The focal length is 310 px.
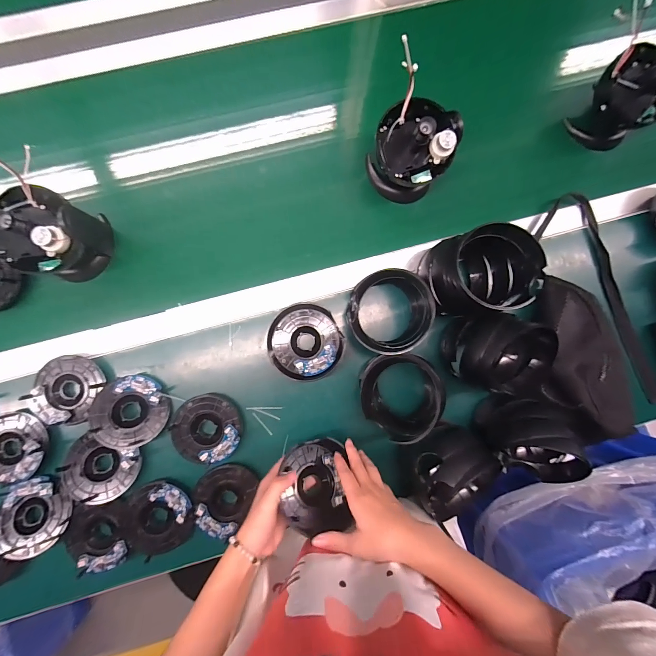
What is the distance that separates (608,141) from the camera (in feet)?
1.76

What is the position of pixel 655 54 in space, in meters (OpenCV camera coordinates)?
(0.480, -0.399, 0.446)

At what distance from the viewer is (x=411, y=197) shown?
1.703 ft

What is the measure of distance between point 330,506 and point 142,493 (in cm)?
28.7

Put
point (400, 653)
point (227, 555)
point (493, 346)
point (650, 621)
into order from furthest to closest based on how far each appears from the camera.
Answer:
1. point (493, 346)
2. point (227, 555)
3. point (650, 621)
4. point (400, 653)

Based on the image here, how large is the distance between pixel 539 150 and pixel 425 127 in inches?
11.70

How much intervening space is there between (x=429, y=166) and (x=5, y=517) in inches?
31.66

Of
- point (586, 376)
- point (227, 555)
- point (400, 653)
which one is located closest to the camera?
point (400, 653)

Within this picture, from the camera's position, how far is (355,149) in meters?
0.51

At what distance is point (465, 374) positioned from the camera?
44.0 centimetres

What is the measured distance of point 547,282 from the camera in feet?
1.60

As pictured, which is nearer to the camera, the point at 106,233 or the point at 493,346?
the point at 493,346

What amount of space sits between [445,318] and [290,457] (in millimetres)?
323

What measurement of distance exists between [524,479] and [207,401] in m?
0.63

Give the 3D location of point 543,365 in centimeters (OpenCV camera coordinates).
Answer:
(30.6, 5.3, 43.3)

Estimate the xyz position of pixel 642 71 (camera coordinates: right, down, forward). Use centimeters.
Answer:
(47.1, -38.3, 45.7)

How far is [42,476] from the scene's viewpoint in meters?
0.45

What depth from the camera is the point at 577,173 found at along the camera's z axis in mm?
552

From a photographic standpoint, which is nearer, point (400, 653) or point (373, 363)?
point (400, 653)

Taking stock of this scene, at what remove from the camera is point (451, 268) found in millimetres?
408

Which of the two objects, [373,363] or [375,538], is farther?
[373,363]

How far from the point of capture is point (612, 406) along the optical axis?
1.431ft

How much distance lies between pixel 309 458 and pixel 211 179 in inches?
18.23
